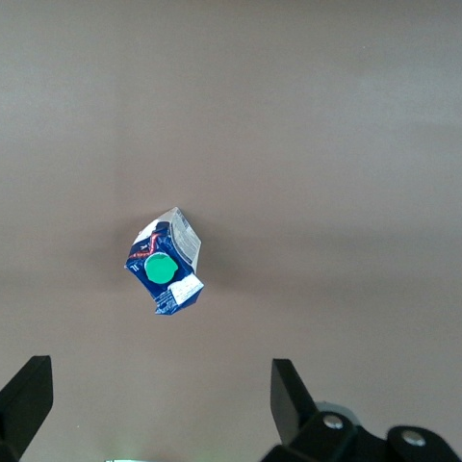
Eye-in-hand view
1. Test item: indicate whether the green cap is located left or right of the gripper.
Left.
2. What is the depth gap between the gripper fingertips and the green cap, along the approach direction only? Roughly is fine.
Around 23 centimeters.
